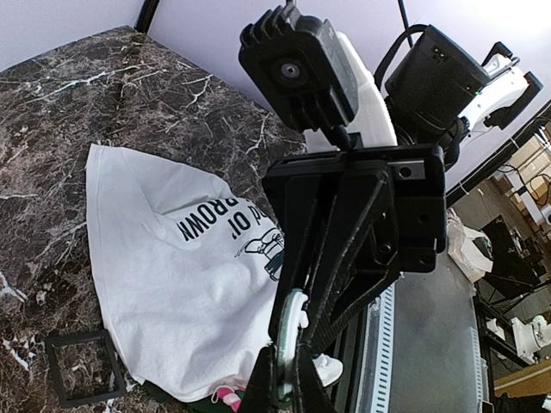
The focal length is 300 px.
[request] Along the viewing direction, how far away is pixel (16, 252)? Measure in centimetres.
[reply] ~24.1 centimetres.
[request] What's farther from the viewpoint: pixel (250, 170) or pixel (338, 41)?
[reply] Pixel (250, 170).
[request] If I'm looking through this camera, how far away is pixel (254, 157)? Measure in centimetres.
[reply] ~56.0 centimetres.
[request] Guess how far pixel (86, 299) is from the lens. Measure in centimetres.
[reply] ~26.4 centimetres.
[request] I need to know which is nearer the camera, pixel (271, 75) or pixel (419, 126).
[reply] Pixel (271, 75).
